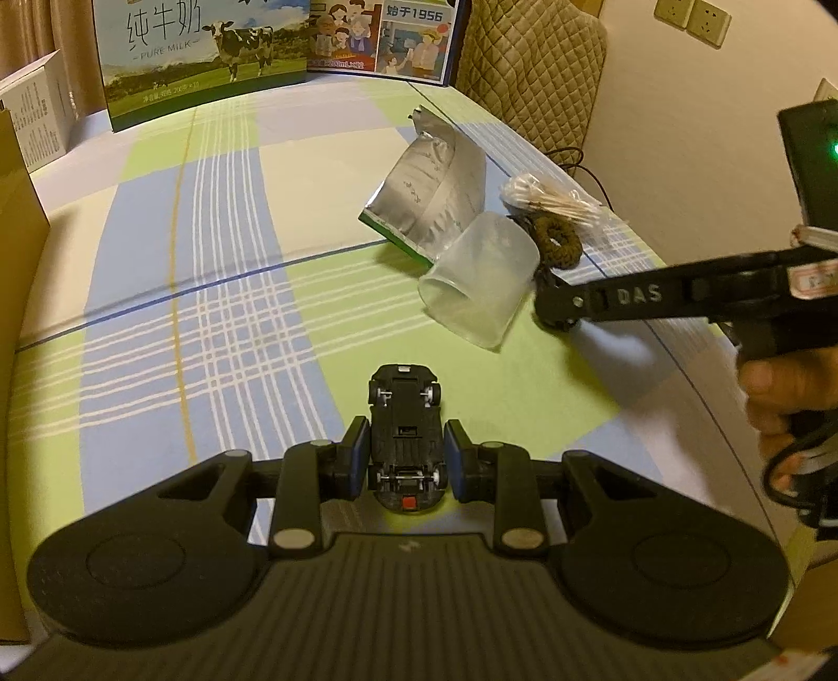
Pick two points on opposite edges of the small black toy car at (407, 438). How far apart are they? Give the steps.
Actual span ≈ 6.2 cm
Opposite edges: (407, 364), (407, 512)
Span in pixels = 512 − 364 = 148 px
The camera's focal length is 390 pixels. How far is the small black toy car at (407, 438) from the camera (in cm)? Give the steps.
Depth = focal length × actual span ÷ span in pixels = 390 × 6.2 ÷ 148 = 16.3 cm
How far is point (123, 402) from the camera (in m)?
0.165
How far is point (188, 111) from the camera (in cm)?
37.1
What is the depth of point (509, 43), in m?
0.542
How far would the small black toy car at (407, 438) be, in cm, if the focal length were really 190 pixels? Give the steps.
Depth = focal length × actual span ÷ span in pixels = 190 × 6.2 ÷ 148 = 8.0 cm
